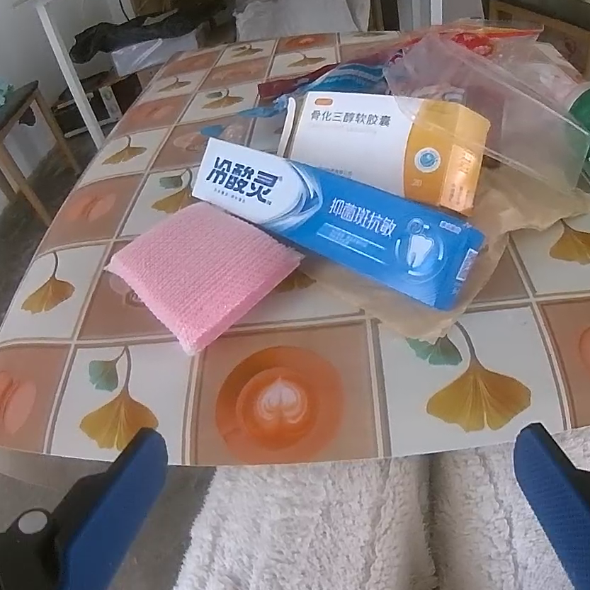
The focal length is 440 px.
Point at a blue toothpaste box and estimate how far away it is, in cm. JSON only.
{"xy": [396, 242], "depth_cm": 21.9}
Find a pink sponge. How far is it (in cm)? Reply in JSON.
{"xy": [204, 265], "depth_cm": 24.7}
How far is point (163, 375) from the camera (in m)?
0.233
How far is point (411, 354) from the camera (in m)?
0.225
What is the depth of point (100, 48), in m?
1.052
